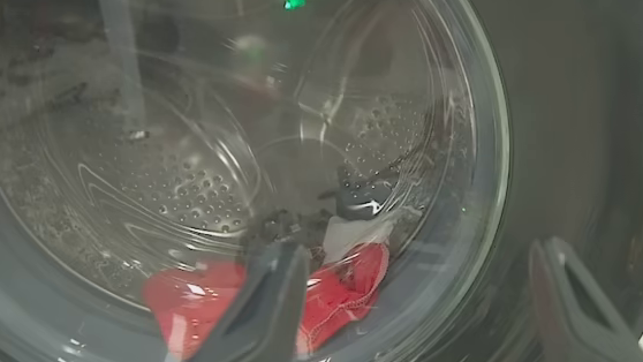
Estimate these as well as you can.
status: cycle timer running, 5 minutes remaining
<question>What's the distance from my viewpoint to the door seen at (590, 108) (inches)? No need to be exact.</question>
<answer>10</answer>
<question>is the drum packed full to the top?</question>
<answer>no, it's mostly empty.</answer>
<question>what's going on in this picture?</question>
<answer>a gripper is in front of the round glass door of a washing machine, with some red, white and dark fabric inside the drum.</answer>
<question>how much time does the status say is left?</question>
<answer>the status says 5 minutes are left.</answer>
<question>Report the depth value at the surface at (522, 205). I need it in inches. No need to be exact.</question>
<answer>11</answer>
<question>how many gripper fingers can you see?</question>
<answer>two fingers</answer>
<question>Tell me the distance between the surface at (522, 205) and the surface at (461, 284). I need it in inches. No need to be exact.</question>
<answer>3</answer>
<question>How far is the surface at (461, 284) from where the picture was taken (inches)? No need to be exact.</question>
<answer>13</answer>
